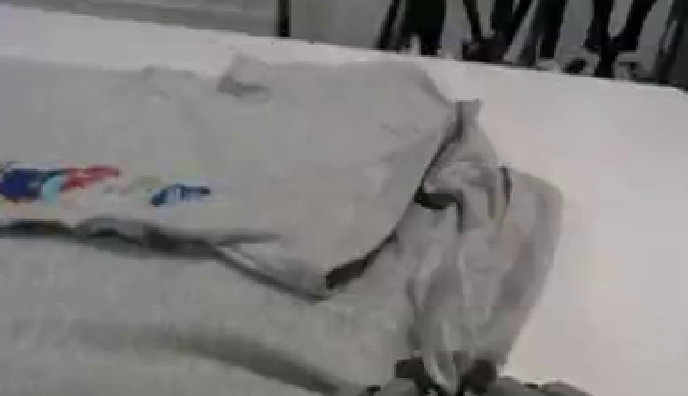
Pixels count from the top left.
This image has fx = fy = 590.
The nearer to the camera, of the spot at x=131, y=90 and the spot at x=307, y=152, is the spot at x=307, y=152.
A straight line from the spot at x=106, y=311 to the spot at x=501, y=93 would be 42.7 cm long.
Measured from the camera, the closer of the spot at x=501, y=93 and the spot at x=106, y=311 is the spot at x=106, y=311.
